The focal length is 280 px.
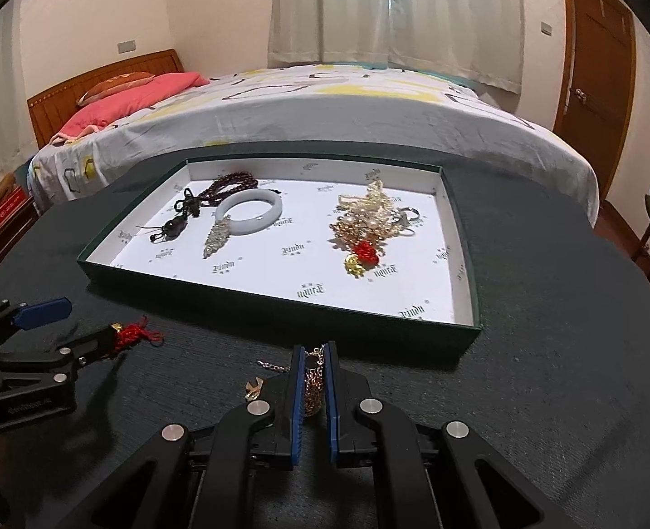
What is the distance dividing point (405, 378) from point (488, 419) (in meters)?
0.059

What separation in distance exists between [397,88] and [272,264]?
600mm

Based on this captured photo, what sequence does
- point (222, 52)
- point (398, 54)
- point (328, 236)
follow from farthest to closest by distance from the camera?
1. point (222, 52)
2. point (398, 54)
3. point (328, 236)

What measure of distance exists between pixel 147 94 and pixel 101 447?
1492 millimetres

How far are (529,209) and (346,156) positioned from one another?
0.263m

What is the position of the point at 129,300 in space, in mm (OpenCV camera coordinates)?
(-165, 28, 193)

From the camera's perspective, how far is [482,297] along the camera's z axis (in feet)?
0.622

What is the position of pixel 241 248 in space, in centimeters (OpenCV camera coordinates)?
(-7.1, -1.4, 23.3)

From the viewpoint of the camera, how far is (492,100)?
4.508 ft

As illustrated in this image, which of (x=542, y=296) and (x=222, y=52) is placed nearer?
(x=542, y=296)

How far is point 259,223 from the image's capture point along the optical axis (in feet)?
0.809

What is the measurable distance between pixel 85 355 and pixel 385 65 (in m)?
1.897

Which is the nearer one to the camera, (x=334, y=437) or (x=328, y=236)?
(x=334, y=437)

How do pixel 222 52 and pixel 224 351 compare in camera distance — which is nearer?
pixel 224 351

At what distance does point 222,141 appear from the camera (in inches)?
20.62

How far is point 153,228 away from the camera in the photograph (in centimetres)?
26.5

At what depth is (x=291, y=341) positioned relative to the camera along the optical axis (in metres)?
0.167

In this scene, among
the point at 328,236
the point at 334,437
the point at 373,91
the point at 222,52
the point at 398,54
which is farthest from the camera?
the point at 222,52

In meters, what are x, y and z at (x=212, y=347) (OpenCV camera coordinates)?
(-0.073, 0.053, 0.164)

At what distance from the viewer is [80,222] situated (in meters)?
0.308

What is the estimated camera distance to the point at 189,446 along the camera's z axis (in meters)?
0.055

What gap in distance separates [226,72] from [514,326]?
7.495ft

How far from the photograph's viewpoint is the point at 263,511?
0.092 meters
